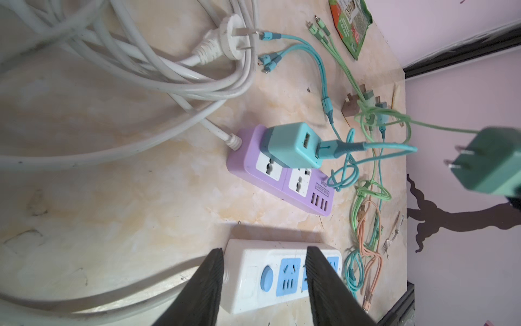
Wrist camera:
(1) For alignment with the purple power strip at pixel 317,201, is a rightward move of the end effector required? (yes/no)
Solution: yes
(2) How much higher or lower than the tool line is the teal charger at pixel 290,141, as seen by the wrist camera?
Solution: Viewed through the wrist-mounted camera, the teal charger at pixel 290,141 is displaced vertically from the gripper's boresight by 3.1 cm up.
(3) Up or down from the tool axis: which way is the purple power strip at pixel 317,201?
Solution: In gripper coordinates, the vertical direction toward the purple power strip at pixel 317,201 is down.
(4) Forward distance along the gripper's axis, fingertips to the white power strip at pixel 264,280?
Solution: The approach depth from the fingertips to the white power strip at pixel 264,280 is about 4.3 cm.
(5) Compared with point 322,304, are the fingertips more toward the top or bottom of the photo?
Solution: The fingertips are nearer the top of the photo than point 322,304.
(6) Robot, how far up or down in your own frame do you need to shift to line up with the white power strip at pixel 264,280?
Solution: Viewed through the wrist-mounted camera, the white power strip at pixel 264,280 is displaced vertically from the gripper's boresight by 8.9 cm down.
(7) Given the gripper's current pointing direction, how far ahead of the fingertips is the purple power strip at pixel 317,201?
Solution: Moving straight along its axis, the tool tip reaches the level of the purple power strip at pixel 317,201 after 12.2 cm.
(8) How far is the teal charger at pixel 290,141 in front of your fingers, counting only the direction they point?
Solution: In the gripper's forward direction, the gap from the tips to the teal charger at pixel 290,141 measures 7.2 cm.
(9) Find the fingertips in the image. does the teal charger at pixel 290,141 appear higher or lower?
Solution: In the image, the teal charger at pixel 290,141 appears higher than the fingertips.
